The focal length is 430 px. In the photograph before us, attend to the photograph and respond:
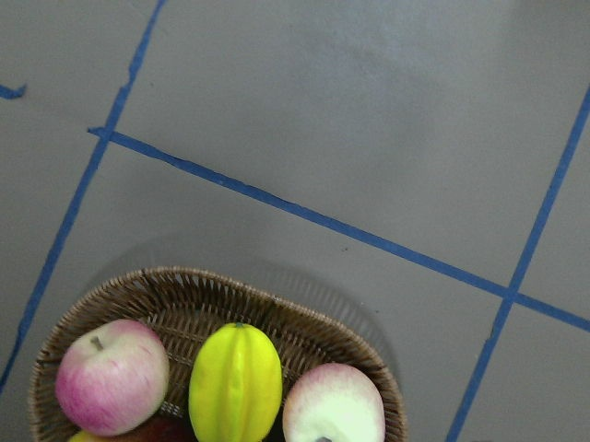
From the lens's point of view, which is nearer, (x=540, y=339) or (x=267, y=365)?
(x=267, y=365)

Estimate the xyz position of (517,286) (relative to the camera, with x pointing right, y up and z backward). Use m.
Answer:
(0.206, -0.063, -0.395)

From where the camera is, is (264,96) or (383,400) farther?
(264,96)

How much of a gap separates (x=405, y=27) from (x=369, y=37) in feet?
0.114

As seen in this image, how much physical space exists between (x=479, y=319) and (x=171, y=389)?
0.286 metres

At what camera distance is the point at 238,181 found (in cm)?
38.9

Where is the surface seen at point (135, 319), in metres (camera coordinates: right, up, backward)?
(-0.141, -0.088, -0.375)

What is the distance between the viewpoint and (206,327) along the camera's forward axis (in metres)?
0.378

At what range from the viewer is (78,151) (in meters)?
0.386

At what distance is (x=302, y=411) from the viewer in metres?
0.317

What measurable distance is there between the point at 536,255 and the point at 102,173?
1.330 feet

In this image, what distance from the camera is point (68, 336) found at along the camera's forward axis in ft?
1.142

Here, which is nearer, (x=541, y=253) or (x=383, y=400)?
(x=383, y=400)

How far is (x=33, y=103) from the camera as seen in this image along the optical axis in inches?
15.16

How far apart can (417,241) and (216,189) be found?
0.191 meters

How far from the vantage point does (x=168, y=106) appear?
1.272ft

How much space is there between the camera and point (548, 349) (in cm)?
39.6

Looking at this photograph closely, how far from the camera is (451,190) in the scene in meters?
0.394

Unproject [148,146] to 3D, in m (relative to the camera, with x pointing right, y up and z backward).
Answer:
(-0.134, 0.066, -0.387)

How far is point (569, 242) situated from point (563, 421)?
0.550 ft

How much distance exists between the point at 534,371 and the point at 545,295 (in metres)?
0.072
